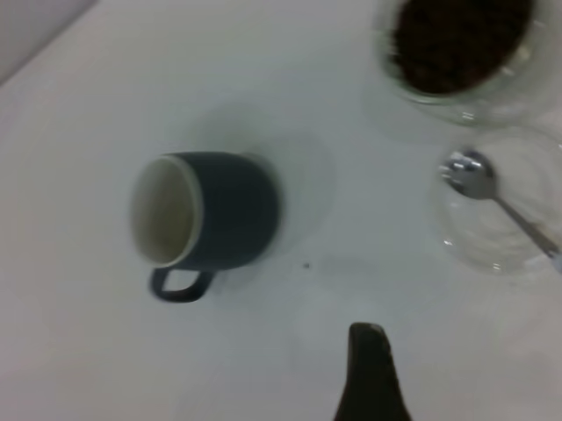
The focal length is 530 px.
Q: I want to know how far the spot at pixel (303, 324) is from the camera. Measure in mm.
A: The spot at pixel (303, 324) appears at a camera distance of 402mm.
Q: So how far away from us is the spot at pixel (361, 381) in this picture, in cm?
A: The spot at pixel (361, 381) appears at a camera distance of 9.8cm.
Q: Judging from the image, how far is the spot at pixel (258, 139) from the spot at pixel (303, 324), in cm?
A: The estimated distance from the spot at pixel (303, 324) to the spot at pixel (258, 139) is 14.9cm.
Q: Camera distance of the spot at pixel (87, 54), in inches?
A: The spot at pixel (87, 54) has a depth from the camera of 22.6in.
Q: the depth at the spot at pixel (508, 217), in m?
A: The spot at pixel (508, 217) sits 0.314m from the camera.
